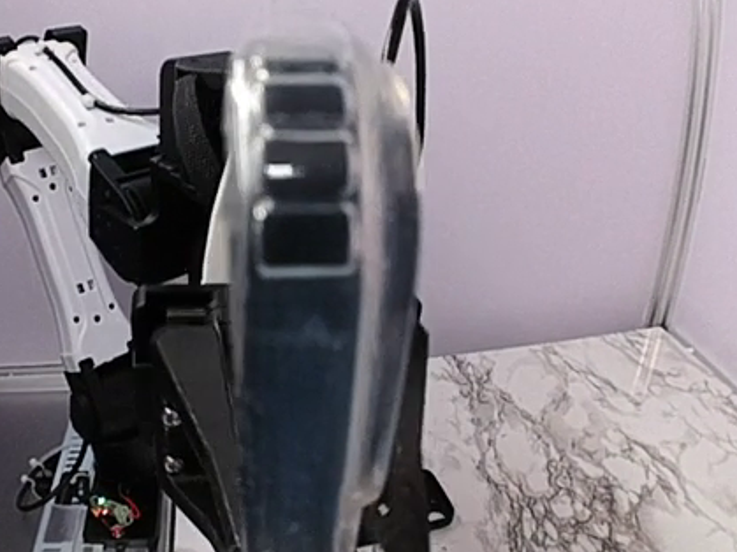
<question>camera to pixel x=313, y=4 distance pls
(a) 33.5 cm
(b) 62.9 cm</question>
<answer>(b)</answer>
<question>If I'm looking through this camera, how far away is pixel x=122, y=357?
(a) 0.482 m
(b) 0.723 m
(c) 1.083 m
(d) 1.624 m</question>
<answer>(a)</answer>
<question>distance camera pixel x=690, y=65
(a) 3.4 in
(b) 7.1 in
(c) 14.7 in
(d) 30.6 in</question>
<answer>(d)</answer>
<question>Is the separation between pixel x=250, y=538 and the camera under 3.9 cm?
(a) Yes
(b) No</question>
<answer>(b)</answer>
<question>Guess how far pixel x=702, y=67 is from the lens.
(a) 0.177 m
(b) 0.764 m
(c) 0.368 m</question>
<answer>(b)</answer>
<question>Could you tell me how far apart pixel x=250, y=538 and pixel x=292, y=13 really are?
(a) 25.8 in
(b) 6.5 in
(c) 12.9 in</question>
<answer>(a)</answer>
